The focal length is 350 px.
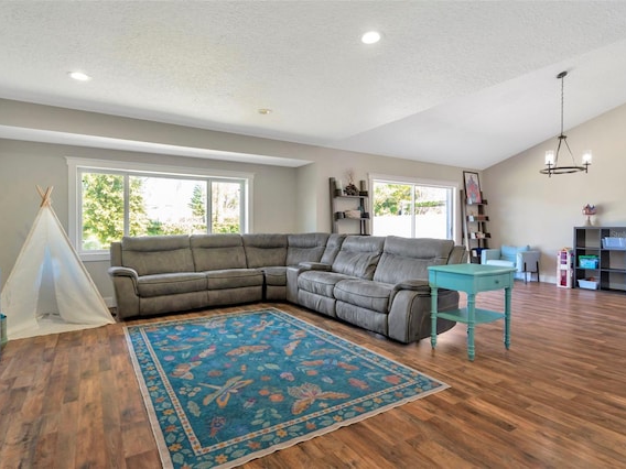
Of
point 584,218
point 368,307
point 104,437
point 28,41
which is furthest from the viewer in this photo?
point 584,218

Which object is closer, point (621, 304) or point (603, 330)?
point (603, 330)

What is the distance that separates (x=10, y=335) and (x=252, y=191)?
144 inches

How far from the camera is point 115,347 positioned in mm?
3133

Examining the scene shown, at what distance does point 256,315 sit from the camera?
4270 millimetres

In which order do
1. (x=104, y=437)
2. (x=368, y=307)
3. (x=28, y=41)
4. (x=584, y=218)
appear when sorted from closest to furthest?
(x=104, y=437)
(x=28, y=41)
(x=368, y=307)
(x=584, y=218)

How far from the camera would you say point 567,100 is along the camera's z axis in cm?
569

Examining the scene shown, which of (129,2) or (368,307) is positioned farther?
(368,307)

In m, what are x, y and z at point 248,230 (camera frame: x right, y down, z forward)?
(-1.09, -0.06, 5.91)

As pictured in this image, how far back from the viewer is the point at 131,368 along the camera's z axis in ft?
8.77

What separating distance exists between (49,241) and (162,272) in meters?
1.34

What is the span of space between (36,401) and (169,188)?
3620 millimetres

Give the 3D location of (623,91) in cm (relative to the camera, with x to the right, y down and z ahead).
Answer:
(483, -223, 576)

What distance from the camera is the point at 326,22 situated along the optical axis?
239 cm

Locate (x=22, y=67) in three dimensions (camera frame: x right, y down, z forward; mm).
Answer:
(-2434, -1398, 2864)

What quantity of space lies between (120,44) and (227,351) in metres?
2.55

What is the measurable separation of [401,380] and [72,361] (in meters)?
2.58

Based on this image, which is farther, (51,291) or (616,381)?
(51,291)

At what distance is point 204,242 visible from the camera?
5179 millimetres

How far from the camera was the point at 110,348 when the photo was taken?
10.2 ft

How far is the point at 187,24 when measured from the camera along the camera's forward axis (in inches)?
91.9

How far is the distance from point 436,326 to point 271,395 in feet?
6.06

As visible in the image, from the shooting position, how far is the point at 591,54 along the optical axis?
4.45 m
